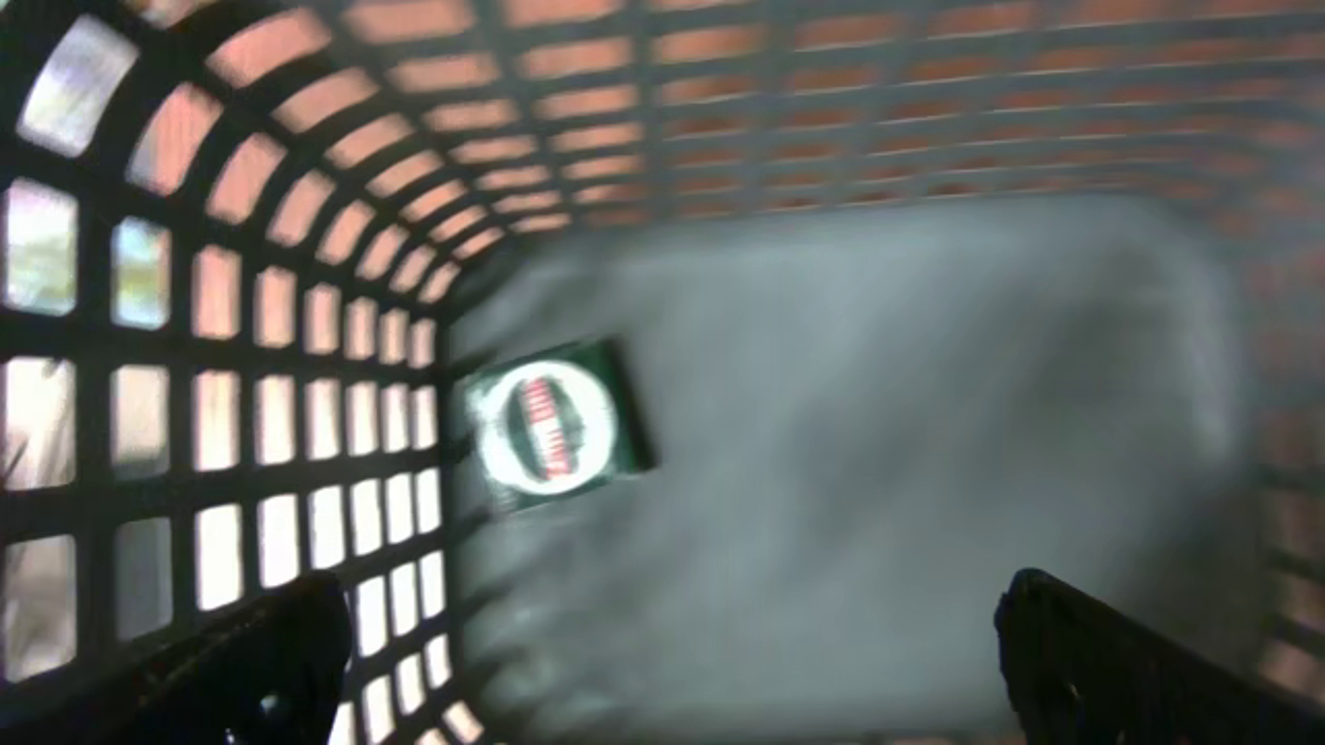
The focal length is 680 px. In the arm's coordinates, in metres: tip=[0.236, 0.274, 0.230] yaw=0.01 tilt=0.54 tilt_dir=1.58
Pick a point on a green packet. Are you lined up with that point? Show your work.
Green packet: at (549, 402)
Going straight down, the gripper lands at: (663, 486)
Offset right in the picture ~ -0.049 m
Offset up in the picture ~ 0.036 m
Picture right, in the arm's axes = (cos(yaw), sin(yaw)) = (cos(0.01), sin(0.01)) = (1.000, 0.010)
Picture up, in the arm's axes = (-sin(yaw), cos(yaw)) = (-0.010, 1.000)
Move = offset right * picture right + offset up * picture up = -0.049 * (1.000, 0.010) + 0.036 * (-0.010, 1.000) = (-0.049, 0.036) m
New position = tip + move = (0.236, 0.274) + (-0.049, 0.036) = (0.187, 0.310) m
Length of the move = sqrt((-0.049)**2 + 0.036**2) = 0.061 m
Lined up (within 0.02 m)? 0.061 >= 0.02, so no
